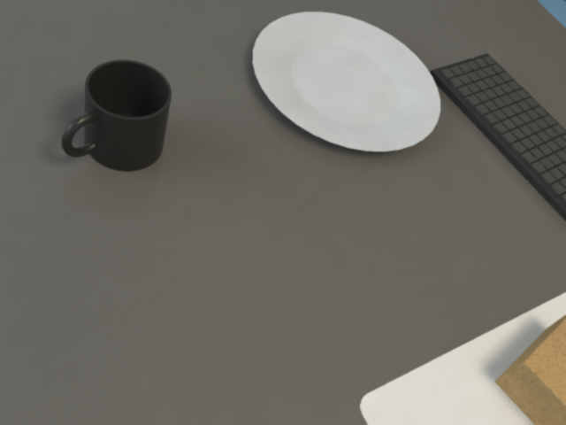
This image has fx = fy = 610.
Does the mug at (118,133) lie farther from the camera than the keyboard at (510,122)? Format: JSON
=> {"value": false}
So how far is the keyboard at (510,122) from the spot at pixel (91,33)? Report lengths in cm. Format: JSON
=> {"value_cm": 58.1}
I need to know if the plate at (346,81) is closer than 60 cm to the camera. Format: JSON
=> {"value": false}
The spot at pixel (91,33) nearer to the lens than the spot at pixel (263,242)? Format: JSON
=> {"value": false}
